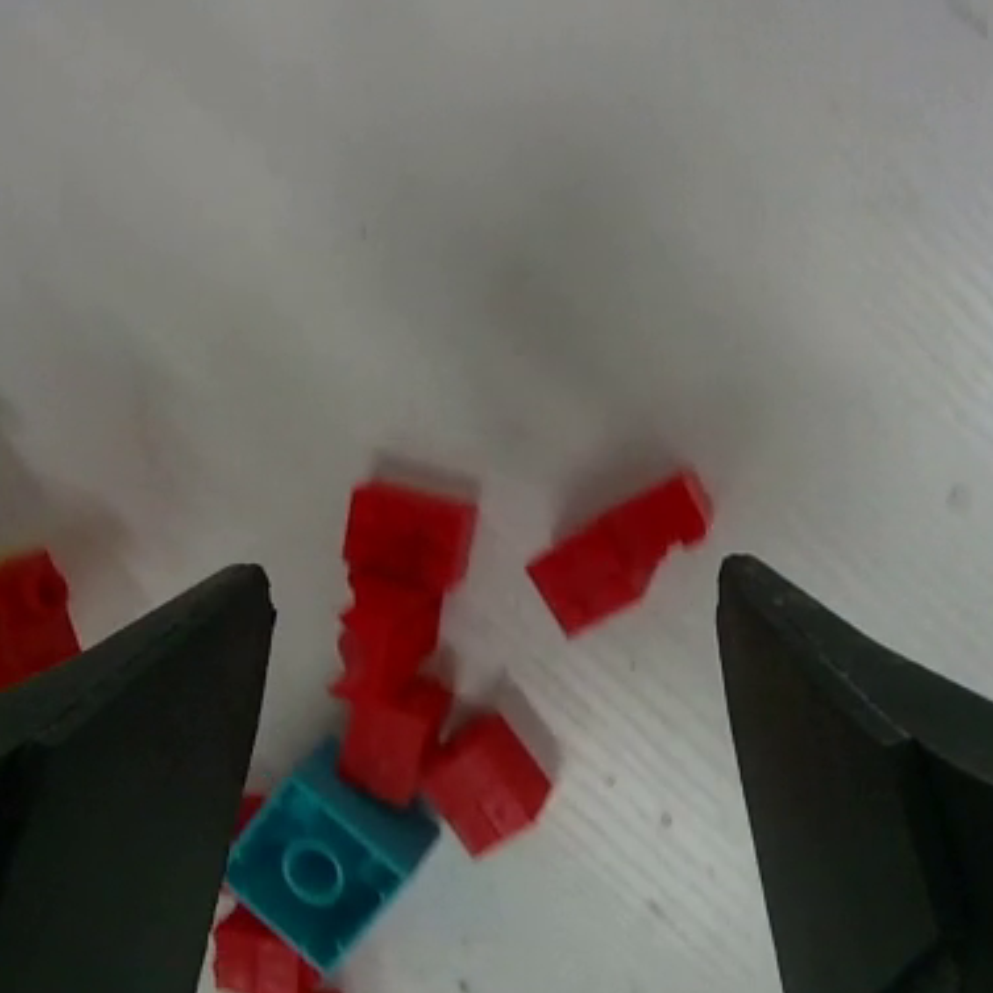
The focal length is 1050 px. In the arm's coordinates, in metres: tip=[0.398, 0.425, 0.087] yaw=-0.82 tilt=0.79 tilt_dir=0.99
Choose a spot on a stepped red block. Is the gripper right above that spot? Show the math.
Stepped red block: at (485, 783)
Going straight down, the gripper lands at: (570, 515)
Offset right in the image ~ -0.015 m
Offset up in the image ~ -0.051 m
Image right, in the arm's axes = (cos(yaw), sin(yaw)) = (cos(-0.82), sin(-0.82)) = (0.682, -0.731)
Image up, in the arm's axes = (-sin(yaw), cos(yaw)) = (0.731, 0.682)
Move = offset right * image right + offset up * image up = -0.015 * (0.682, -0.731) + (-0.051) * (0.731, 0.682) = (-0.048, -0.024) m
Target = tip + move = (0.398, 0.425) + (-0.048, -0.024) = (0.350, 0.401) m
Distance to move = sqrt((-0.048)**2 + (-0.024)**2) = 0.054 m
Lined up (within 0.02 m)? 0.054 >= 0.02, so no
